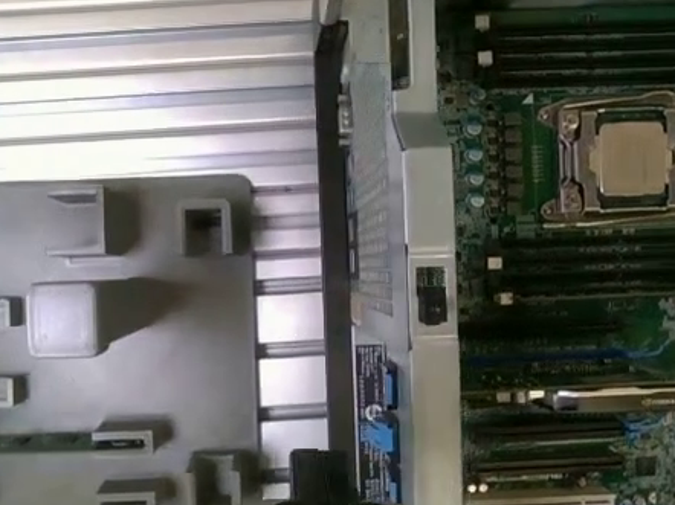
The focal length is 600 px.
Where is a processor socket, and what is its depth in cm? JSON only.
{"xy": [626, 148], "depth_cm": 34.5}
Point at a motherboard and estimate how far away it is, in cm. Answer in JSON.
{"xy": [605, 125], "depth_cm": 34.5}
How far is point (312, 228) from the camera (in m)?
0.372
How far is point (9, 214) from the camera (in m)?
0.364
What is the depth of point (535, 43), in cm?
35.1
